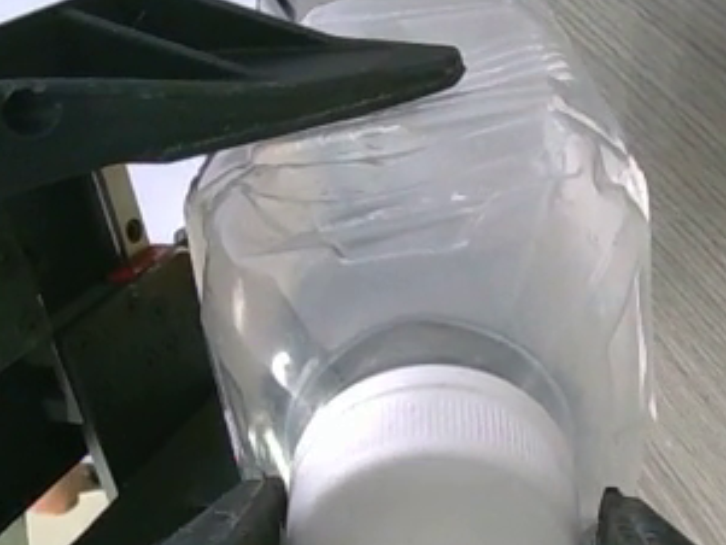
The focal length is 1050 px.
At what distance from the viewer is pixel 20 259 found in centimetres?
21.6

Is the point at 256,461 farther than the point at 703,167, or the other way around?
the point at 703,167

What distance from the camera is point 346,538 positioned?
0.133 m

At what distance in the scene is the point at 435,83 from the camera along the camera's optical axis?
0.199 m

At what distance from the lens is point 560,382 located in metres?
0.159

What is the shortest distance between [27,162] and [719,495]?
0.223 metres

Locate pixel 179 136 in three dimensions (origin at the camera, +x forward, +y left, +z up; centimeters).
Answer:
(19.3, 3.2, 2.4)

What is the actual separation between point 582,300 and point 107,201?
0.126 m

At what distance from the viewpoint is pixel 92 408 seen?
234 mm

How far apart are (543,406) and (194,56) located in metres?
0.101

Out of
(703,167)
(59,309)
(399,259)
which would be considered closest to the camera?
(399,259)

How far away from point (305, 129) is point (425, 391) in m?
0.075

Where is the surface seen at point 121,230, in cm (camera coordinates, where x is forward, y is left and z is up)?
(25.1, 5.6, 0.9)

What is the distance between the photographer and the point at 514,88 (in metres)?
0.195

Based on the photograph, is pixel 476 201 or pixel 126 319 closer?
pixel 476 201

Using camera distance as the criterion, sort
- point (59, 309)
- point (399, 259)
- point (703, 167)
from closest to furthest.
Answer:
point (399, 259), point (59, 309), point (703, 167)

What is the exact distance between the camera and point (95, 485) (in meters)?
0.250

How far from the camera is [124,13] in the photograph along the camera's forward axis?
0.753ft

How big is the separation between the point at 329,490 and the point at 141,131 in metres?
0.085

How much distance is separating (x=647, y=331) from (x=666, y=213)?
0.149 metres

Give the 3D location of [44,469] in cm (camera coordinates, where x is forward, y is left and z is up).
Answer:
(23.6, 7.0, -4.4)

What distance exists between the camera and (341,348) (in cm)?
16.3
